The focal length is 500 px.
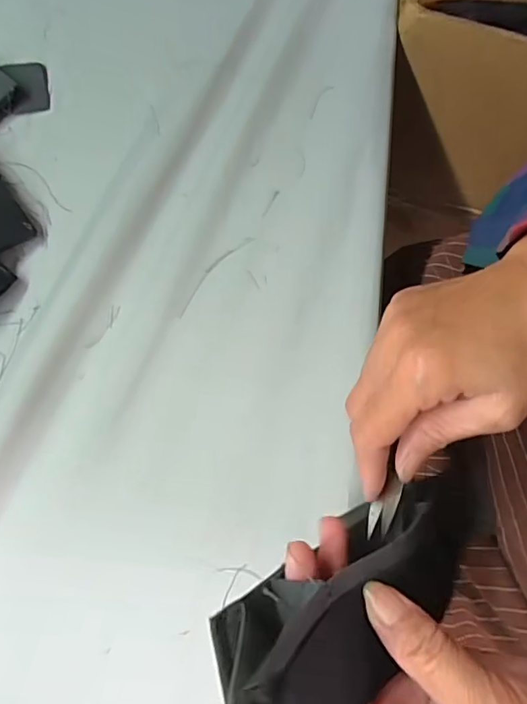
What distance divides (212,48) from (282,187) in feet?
0.438

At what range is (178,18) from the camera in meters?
0.384

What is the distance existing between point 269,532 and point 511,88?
38.7 centimetres

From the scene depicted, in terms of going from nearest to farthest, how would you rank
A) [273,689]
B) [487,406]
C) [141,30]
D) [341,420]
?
[273,689]
[487,406]
[341,420]
[141,30]

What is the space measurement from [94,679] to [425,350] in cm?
25.6

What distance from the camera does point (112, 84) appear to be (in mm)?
386

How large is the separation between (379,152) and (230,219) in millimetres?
126

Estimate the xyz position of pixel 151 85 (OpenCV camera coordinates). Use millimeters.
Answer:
(-81, -204, 382)

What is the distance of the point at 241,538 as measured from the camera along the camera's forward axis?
1.070ft

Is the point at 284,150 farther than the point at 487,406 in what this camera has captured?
Yes

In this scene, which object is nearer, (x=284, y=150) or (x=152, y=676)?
(x=152, y=676)

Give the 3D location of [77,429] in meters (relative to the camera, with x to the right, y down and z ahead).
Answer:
(-0.112, 0.046, 0.339)

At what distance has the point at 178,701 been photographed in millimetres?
295

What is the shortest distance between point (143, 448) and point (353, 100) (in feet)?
0.958

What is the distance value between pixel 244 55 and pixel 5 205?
0.206 meters

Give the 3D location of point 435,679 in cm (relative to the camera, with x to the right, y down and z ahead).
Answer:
(6.3, 11.6, 18.3)

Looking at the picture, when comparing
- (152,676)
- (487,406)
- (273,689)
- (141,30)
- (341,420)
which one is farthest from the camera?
(141,30)

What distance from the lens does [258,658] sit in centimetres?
19.1

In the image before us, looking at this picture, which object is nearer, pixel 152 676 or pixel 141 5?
pixel 152 676

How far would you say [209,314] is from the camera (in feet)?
1.135

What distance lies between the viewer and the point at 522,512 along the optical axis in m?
0.291

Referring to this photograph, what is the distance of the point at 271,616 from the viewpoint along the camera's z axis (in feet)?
0.678

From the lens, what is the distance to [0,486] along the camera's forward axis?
0.330 metres
